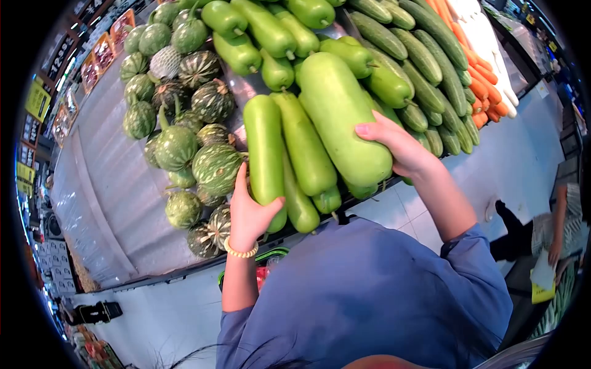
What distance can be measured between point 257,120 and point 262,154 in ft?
0.21

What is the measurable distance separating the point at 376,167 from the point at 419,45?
0.37 m

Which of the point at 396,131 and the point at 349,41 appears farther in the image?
the point at 349,41

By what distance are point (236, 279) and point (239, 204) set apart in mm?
135

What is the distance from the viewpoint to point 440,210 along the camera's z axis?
24.6 cm

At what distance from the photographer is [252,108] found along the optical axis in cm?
33.4

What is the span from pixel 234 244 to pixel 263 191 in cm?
10.6

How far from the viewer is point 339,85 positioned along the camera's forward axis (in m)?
0.21

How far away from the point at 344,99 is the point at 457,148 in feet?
1.40

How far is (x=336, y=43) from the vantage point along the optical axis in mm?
306

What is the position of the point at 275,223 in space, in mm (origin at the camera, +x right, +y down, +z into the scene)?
(-52, 79, 328)

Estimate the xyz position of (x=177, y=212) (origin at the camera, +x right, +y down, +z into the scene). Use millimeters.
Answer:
(-286, 76, 352)

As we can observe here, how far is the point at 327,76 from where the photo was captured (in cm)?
21.0

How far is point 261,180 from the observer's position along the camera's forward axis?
0.33 meters

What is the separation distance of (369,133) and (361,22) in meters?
0.39

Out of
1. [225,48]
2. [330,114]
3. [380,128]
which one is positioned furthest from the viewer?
[225,48]

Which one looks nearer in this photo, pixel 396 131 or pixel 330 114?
pixel 396 131

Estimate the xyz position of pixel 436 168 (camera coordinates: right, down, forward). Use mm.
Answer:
(180, -14, 213)

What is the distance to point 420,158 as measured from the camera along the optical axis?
0.669 feet

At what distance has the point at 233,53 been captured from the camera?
306 mm

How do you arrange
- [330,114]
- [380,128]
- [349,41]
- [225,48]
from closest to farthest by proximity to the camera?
1. [380,128]
2. [330,114]
3. [225,48]
4. [349,41]

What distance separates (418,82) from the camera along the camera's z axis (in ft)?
1.10

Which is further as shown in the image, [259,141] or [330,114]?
[259,141]
